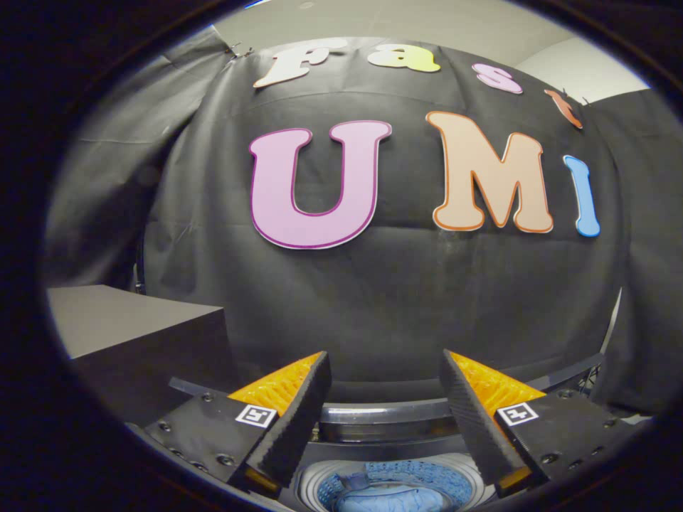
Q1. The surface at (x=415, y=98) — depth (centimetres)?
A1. 39.3 centimetres

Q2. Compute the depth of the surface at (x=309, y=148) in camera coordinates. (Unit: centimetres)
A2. 41.4 centimetres

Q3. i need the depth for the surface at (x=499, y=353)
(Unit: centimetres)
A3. 39.0 centimetres

